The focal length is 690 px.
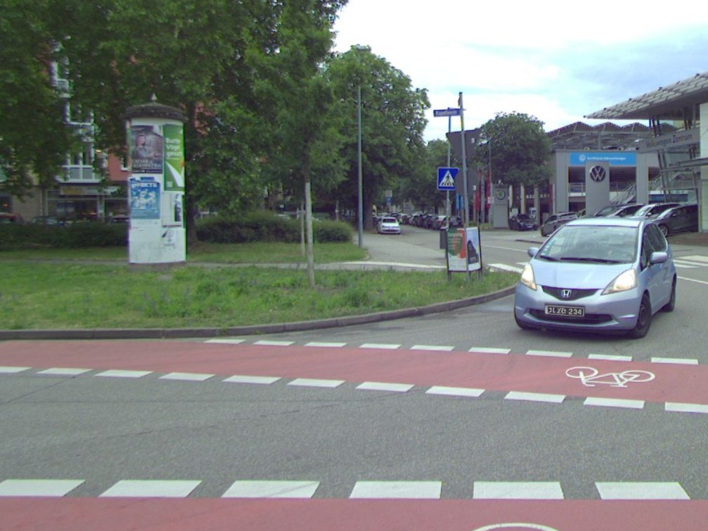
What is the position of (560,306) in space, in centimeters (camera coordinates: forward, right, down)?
(845, 259, 50)

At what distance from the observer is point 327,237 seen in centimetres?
3589

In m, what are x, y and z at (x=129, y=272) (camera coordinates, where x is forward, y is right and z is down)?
(18.60, -5.53, 0.13)

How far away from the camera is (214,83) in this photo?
2682 centimetres

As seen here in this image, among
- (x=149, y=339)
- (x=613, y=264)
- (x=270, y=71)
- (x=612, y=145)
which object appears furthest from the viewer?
(x=612, y=145)

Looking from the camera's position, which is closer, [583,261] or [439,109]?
[583,261]

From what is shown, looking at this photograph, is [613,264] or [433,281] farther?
[433,281]

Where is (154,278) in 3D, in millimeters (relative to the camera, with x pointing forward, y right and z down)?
(17160, -4561, 250)

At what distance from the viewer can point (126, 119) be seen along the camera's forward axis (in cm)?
1849

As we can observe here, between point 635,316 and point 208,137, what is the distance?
76.8 feet

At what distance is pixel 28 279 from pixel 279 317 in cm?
1073

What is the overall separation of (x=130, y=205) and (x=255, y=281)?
475cm

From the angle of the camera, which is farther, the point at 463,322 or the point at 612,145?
the point at 612,145

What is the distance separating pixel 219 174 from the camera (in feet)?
86.3

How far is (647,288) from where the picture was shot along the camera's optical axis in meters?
8.30

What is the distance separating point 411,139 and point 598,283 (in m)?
58.9

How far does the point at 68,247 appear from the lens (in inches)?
1238

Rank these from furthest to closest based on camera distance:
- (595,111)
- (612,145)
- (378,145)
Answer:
(612,145), (378,145), (595,111)

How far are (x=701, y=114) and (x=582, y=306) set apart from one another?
27940 mm

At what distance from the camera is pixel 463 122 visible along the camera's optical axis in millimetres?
14038

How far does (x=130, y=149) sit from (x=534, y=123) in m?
53.1

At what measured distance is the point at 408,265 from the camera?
20385 mm

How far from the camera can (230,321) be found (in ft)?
32.7
